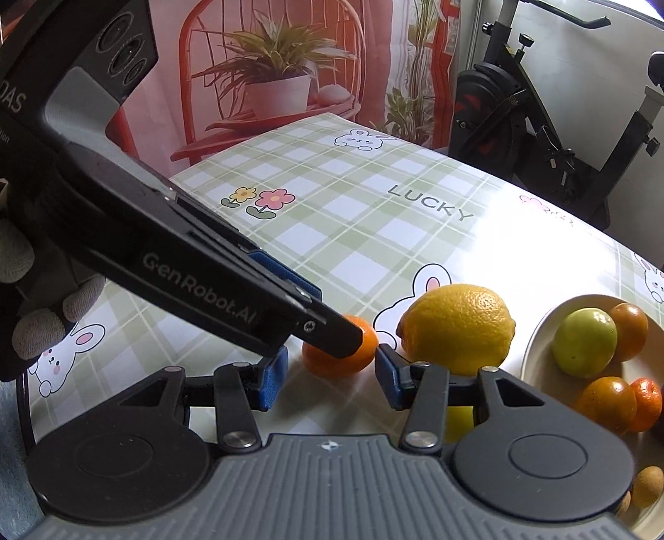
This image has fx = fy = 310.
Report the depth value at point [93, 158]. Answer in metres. About 0.06 metres.
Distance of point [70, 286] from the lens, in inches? About 4 inches.
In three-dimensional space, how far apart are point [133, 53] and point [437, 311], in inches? About 7 inches.
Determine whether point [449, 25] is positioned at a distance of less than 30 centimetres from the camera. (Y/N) N.
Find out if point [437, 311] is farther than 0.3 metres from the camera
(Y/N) N.
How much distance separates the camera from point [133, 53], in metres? About 0.09 metres.
